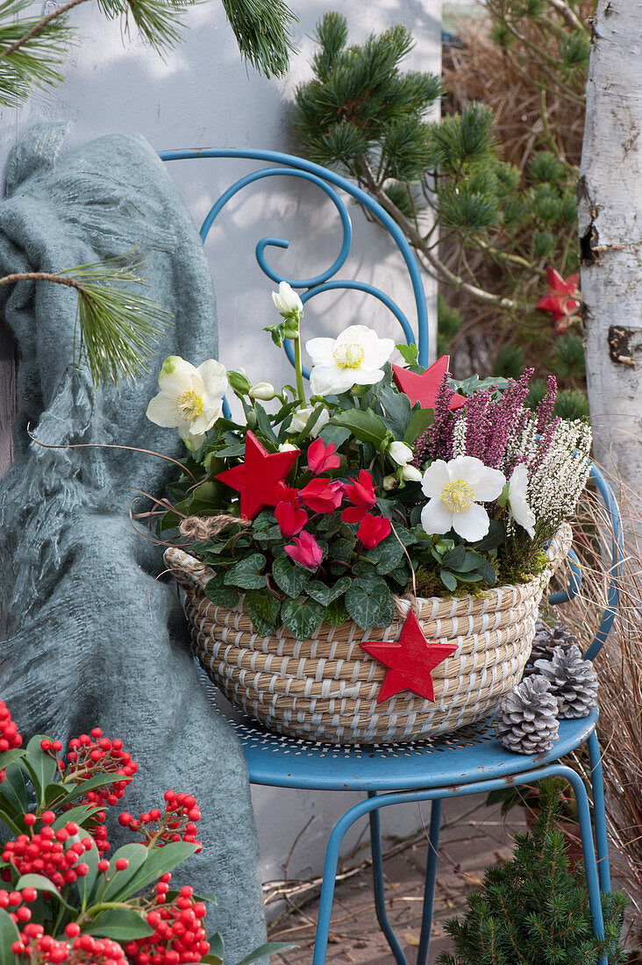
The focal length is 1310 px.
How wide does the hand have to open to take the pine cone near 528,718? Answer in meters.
0.060 m.
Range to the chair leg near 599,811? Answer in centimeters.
141.9 cm.
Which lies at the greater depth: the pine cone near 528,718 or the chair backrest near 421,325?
The chair backrest.
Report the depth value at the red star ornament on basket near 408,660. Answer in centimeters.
118.3 cm.
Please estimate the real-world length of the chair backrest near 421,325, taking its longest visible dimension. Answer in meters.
0.754 m.
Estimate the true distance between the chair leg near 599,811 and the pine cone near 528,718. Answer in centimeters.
22.7 cm.
